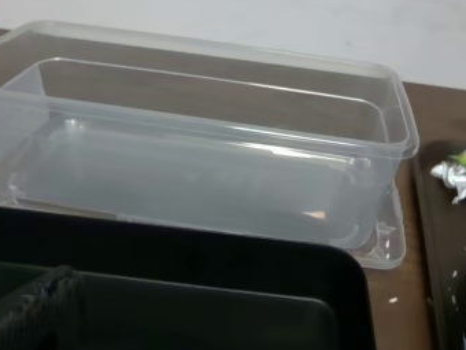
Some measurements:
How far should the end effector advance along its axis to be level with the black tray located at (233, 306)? 13.3 centimeters
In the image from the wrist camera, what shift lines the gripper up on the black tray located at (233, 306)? Left 2.4 centimeters, down 14.9 centimeters
